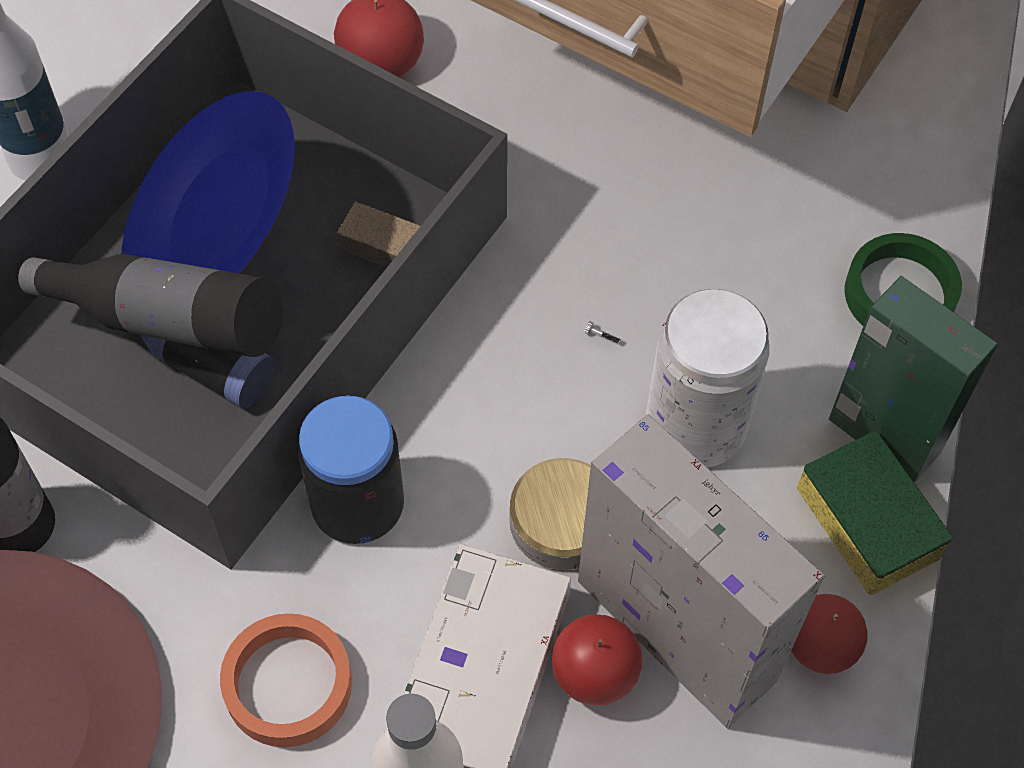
distance the jar at (351, 469) to the point at (571, 646) ... 0.21m
the box at (911, 375) observed depth ... 1.24m
the jar at (351, 469) or the bolt at (600, 332) in front ... The jar
the point at (431, 502) range from camera ... 1.33m
lens-to-point at (462, 374) distance ... 1.39m
the box at (911, 375) → the bolt at (600, 332) length ... 0.28m
